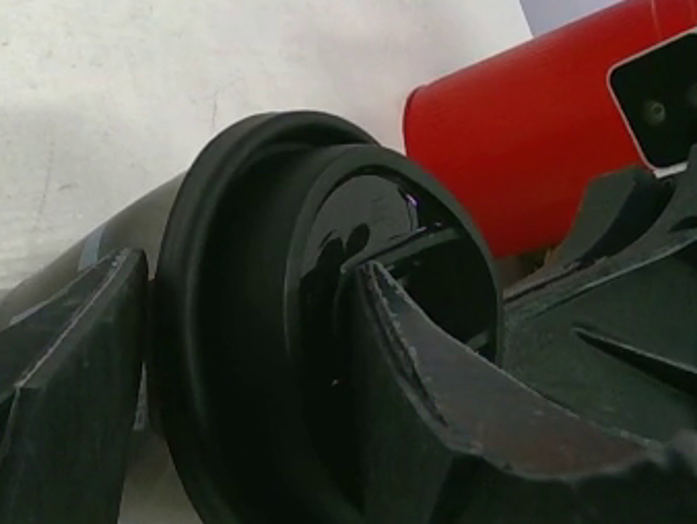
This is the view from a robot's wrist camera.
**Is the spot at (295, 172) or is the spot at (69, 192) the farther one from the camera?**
the spot at (69, 192)

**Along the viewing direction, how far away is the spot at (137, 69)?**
26.2 cm

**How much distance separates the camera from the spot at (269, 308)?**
12.7 cm

